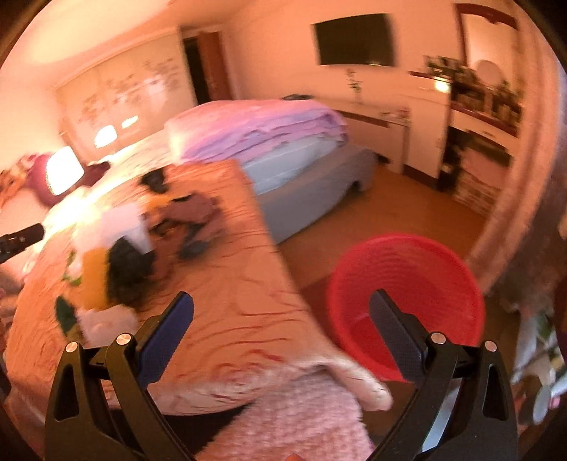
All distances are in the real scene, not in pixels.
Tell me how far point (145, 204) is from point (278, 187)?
77.2 centimetres

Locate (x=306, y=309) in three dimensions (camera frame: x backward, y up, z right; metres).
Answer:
(-0.184, -0.067, 0.021)

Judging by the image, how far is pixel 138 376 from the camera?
0.166ft

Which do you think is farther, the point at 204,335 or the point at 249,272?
the point at 249,272

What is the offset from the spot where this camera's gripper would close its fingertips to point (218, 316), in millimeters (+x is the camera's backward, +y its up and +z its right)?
(-52, -38, -58)

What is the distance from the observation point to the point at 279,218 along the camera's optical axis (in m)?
0.995

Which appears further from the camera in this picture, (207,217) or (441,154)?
(441,154)

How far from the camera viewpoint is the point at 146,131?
9.449ft

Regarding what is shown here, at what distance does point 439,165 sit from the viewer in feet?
3.700

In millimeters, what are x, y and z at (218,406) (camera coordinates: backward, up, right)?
(-140, -151, -55)

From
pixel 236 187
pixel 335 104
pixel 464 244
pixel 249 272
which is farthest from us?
pixel 335 104

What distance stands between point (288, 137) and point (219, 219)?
83.1cm

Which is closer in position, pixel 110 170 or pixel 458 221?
pixel 458 221

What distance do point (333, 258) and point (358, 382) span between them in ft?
2.659

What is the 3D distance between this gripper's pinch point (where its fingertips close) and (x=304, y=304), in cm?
6.9

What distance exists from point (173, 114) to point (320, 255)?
3.551 m

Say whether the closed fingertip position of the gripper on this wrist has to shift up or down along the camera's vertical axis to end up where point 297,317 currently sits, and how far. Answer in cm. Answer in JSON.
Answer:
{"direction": "down", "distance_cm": 3.3}

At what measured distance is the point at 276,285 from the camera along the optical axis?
7.85 inches

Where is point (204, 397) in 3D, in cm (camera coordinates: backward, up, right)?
(-13.2, -13.3, -6.2)

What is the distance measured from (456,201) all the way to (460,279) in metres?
1.337

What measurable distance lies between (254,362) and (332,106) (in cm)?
218.1

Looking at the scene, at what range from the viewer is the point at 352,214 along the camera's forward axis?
3.833ft

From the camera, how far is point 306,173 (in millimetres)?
1020

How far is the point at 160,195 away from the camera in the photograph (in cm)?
37.8

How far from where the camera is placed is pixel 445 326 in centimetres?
22.5

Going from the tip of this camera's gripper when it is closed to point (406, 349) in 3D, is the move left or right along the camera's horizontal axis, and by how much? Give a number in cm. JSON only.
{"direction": "right", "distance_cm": 4.8}

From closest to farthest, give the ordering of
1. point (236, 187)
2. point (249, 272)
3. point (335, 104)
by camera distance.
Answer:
point (249, 272), point (236, 187), point (335, 104)
